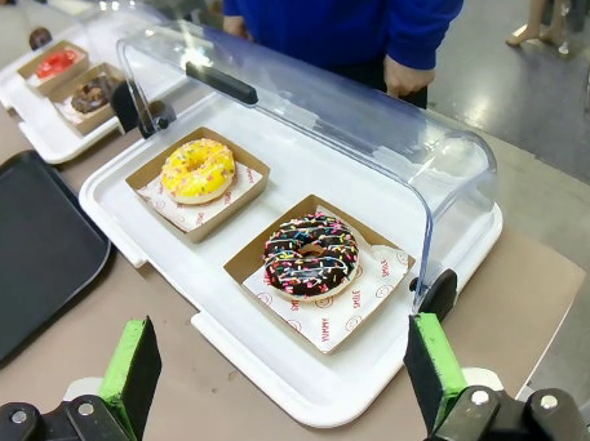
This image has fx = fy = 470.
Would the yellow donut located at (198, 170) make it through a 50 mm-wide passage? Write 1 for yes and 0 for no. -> 0
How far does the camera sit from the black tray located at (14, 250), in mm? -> It's roughly 536 mm from the lens.
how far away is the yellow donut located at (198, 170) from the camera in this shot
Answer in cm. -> Approximately 54.8 cm.
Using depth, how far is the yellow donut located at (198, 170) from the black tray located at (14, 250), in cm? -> ~28.5 cm
